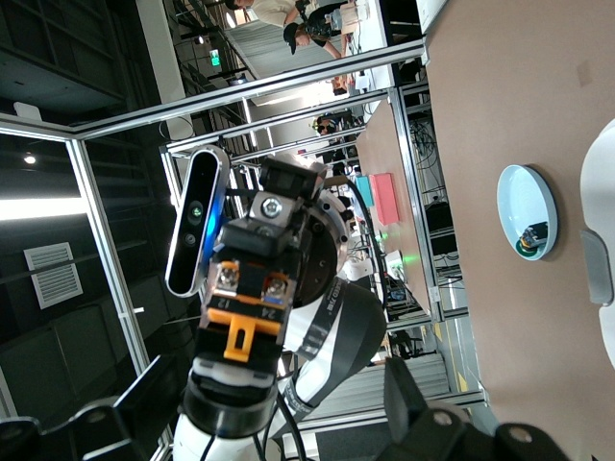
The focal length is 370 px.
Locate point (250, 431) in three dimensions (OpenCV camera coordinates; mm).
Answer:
(-37, 124, 229)

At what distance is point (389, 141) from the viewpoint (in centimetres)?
213.9

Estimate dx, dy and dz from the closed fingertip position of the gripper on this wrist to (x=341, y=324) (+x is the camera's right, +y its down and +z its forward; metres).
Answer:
(0.040, 0.026, 0.184)

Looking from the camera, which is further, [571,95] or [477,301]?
[477,301]

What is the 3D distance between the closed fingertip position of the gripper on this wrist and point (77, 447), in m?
0.084

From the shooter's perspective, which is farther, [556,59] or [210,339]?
[556,59]

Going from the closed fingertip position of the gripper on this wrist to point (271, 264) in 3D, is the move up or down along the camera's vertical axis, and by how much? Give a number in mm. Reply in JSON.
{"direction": "up", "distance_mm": 39}

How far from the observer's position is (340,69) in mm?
1175

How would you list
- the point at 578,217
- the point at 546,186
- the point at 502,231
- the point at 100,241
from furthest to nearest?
1. the point at 100,241
2. the point at 502,231
3. the point at 546,186
4. the point at 578,217

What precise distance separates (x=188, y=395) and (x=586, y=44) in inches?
23.95

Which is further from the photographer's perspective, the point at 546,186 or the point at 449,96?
the point at 449,96

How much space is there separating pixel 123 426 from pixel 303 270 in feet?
0.747

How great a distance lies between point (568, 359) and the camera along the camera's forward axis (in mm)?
671

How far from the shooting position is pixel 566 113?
21.42 inches

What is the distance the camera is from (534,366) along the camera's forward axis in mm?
810

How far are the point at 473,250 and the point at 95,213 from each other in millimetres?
1199

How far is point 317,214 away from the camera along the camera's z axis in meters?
0.332

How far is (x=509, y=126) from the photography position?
714 mm

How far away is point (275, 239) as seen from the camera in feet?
0.805

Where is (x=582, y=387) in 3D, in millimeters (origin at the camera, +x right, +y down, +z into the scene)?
(475, 271, 643)

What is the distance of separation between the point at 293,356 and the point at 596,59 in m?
0.524

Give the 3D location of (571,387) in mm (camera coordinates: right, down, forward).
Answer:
(481, 286, 678)

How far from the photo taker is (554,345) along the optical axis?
708 mm

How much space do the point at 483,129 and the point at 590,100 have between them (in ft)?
1.146

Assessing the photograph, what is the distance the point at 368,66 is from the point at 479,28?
45.3 centimetres

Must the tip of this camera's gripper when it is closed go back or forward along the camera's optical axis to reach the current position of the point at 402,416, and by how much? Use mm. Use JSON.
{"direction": "back", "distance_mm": 44}

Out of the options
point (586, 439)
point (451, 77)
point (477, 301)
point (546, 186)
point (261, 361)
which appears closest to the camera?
point (261, 361)
